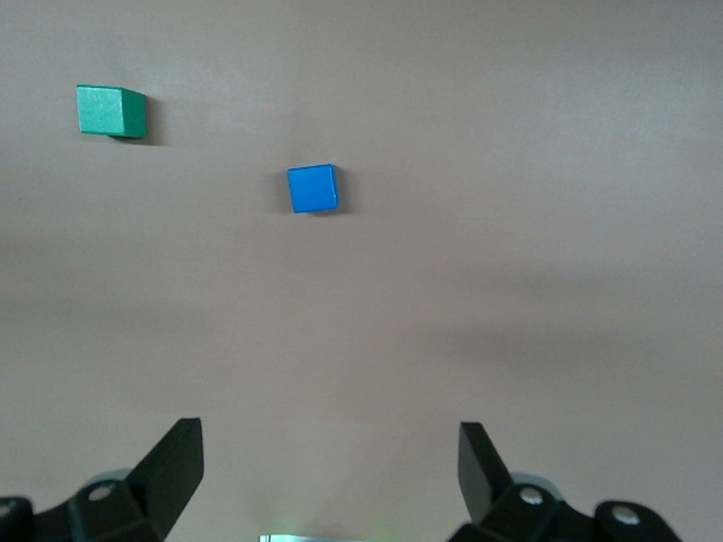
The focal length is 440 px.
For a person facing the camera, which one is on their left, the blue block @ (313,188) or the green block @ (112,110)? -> the blue block
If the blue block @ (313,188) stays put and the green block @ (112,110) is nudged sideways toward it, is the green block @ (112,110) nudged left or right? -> right
